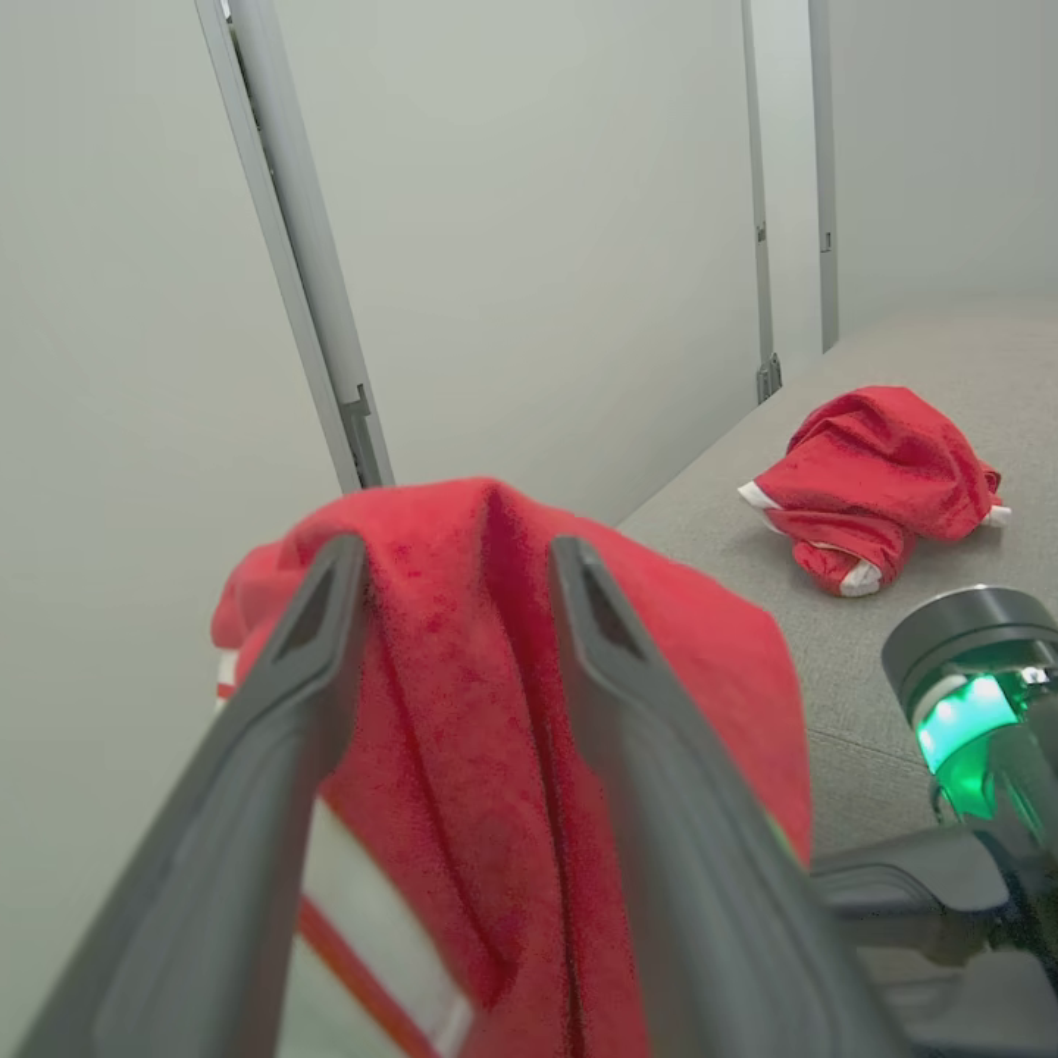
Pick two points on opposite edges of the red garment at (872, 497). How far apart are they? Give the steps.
True span ≈ 12.7 cm
Endpoints: (797, 559), (957, 427)
Apparent span = √((957 - 797)² + (559 - 427)²) = 207 px
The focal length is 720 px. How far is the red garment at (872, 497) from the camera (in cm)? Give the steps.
Depth = focal length · true span / apparent span = 720 · 12.7 / 207 = 44.2 cm
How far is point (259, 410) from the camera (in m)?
0.66
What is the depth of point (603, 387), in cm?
109.5
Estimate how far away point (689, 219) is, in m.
1.24
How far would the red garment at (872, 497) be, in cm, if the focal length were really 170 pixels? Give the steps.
Depth = focal length · true span / apparent span = 170 · 12.7 / 207 = 10.4 cm
